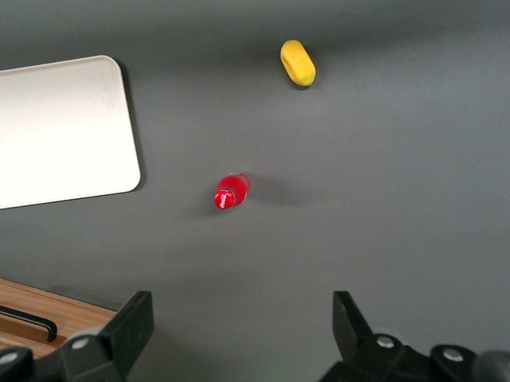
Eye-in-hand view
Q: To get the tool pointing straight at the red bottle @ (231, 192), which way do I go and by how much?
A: left 1.3 inches and up 0.5 inches
